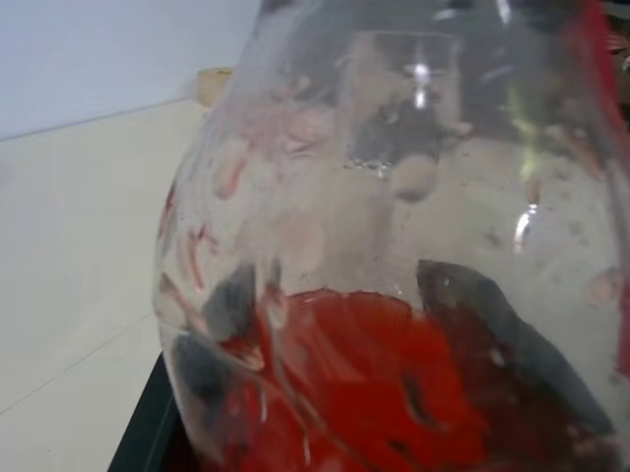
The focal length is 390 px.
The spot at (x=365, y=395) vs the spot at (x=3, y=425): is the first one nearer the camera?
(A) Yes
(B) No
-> (A)
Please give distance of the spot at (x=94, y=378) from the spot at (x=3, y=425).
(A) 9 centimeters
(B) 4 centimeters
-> (B)
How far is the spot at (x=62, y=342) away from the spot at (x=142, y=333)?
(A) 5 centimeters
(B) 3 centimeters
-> (A)
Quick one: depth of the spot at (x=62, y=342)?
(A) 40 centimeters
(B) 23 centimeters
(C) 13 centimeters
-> (B)
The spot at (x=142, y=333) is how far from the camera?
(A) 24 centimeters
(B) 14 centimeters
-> (A)
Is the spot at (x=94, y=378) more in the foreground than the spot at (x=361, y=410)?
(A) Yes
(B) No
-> (B)
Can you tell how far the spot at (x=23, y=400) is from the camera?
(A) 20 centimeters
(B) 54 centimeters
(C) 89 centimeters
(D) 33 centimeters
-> (A)
